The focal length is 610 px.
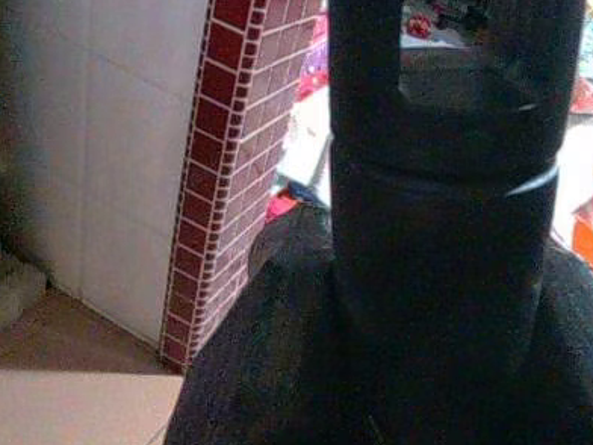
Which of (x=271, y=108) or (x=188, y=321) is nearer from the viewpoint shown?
(x=271, y=108)

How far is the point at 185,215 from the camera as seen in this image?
92.4 cm

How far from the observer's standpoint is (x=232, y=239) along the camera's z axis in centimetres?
96.9

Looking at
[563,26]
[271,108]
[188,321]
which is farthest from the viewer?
[188,321]

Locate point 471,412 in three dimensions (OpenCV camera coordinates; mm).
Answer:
(19, 21, 66)

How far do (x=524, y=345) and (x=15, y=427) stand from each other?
106.3 centimetres

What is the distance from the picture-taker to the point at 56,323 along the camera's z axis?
1.139 metres

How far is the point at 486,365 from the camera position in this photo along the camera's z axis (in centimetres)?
6.2

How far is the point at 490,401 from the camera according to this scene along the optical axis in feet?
0.214

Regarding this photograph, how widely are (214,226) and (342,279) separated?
85.0cm

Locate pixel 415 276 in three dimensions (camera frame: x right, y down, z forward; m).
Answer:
(0.011, 0.005, 0.058)

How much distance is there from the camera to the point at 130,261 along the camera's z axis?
105.7 centimetres

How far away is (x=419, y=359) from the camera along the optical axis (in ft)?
0.204

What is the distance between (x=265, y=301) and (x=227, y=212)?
2.753ft

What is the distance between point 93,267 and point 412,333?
1121mm

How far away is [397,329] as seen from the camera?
0.202 ft

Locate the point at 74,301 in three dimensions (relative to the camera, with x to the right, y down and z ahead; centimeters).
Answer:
(-40.3, 14.4, 118.4)

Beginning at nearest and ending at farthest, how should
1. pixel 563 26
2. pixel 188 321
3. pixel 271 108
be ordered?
pixel 563 26, pixel 271 108, pixel 188 321

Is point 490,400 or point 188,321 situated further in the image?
point 188,321

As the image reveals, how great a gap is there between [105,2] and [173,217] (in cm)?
31.5

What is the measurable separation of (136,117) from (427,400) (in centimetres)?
88.4

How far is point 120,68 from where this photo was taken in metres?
0.872

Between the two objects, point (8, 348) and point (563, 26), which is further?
point (8, 348)
